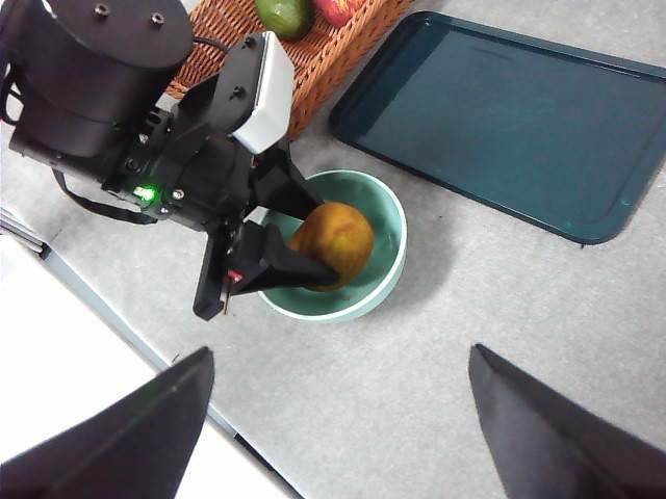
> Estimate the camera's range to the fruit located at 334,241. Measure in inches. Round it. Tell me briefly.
From the viewpoint of this photo, the fruit located at 334,241 is 12 inches away.
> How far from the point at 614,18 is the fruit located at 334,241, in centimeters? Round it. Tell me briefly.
Going straight from the fruit located at 334,241 to the point at 614,18 covers 32 centimeters.
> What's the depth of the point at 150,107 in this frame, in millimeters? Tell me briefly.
Relative to the camera, the point at 150,107 sits at a depth of 224 millimeters.
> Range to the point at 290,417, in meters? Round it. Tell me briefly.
The depth of the point at 290,417 is 0.35 meters.
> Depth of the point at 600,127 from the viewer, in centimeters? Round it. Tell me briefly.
Along the camera's viewing axis, the point at 600,127 is 36 centimeters out.
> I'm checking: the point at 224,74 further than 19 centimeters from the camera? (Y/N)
Y
